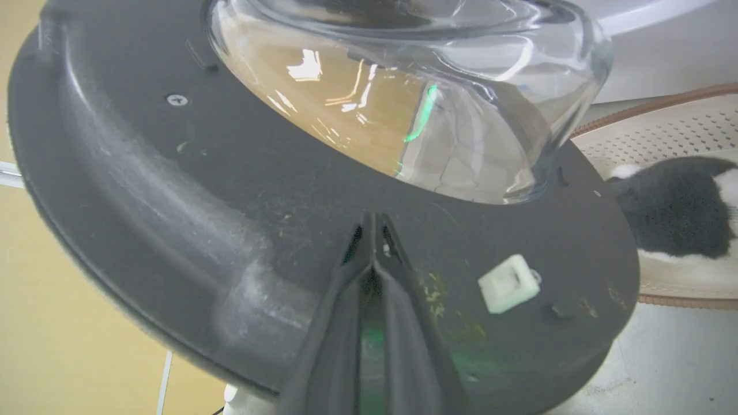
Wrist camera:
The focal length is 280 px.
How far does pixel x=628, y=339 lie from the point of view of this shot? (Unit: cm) 42 centimetres
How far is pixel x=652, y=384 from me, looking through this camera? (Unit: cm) 38 centimetres
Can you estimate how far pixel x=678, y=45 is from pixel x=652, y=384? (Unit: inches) 18 inches
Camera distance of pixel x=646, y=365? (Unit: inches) 16 inches
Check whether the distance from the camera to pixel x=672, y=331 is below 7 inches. nope
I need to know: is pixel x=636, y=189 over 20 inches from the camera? nope
